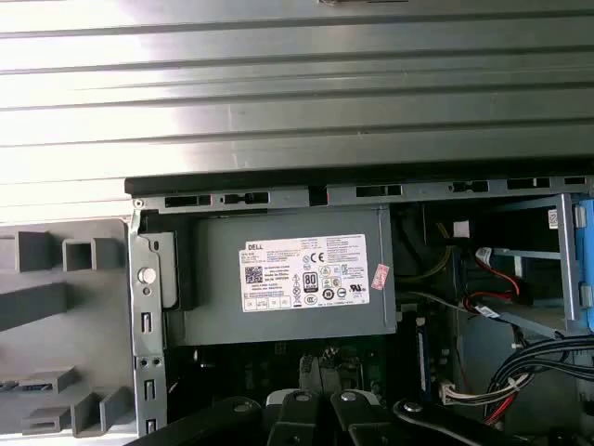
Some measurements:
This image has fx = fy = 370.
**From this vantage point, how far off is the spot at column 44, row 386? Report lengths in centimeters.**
34.1 centimeters.

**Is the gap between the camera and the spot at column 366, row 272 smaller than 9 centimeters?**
No.

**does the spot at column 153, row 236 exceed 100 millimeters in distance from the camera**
Yes.

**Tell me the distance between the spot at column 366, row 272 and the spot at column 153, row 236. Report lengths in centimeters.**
12.7 centimeters.

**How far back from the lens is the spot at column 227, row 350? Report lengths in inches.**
14.3 inches.

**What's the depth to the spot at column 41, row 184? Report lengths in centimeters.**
37.7 centimeters.

